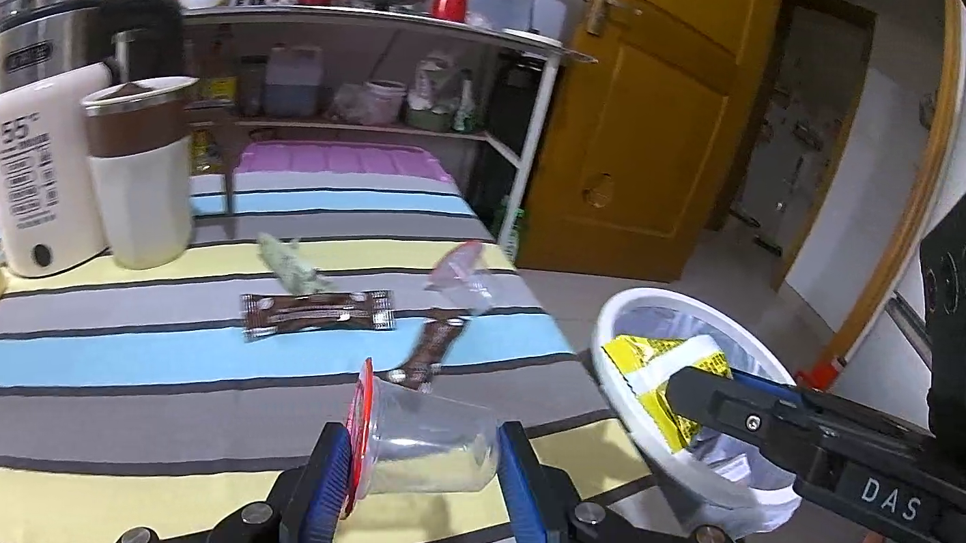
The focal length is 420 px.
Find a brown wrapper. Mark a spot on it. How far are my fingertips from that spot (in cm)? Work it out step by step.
Where the fingertips would meet: at (424, 432), depth ≈ 13.1 cm
Brown wrapper: at (268, 315), depth ≈ 24.0 cm
Forward = object depth − fingertip depth = 24.0 − 13.1 = 10.9 cm
Right of the fingertips ≈ -9.4 cm
Down from the fingertips ≈ -3.9 cm
Straight-line distance = √(forward² + right² + down²) = √(10.9² + (-9.4)² + (-3.9)²) = 14.9 cm
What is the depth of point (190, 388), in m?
0.202
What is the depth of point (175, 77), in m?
0.240
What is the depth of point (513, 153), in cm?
107.4
